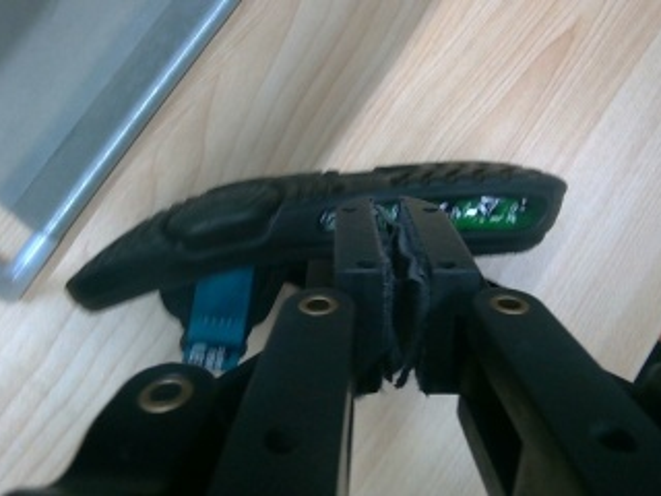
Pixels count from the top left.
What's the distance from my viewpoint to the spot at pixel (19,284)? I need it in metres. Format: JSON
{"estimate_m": 0.215}

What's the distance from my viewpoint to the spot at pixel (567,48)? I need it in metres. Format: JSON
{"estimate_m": 0.231}

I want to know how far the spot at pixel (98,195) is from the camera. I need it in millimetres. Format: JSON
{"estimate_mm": 227}

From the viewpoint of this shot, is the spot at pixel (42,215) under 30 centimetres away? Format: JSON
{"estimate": true}

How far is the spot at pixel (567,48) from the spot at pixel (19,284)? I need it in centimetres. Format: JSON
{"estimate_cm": 29.7}

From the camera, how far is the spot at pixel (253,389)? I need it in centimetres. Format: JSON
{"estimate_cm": 6.1}

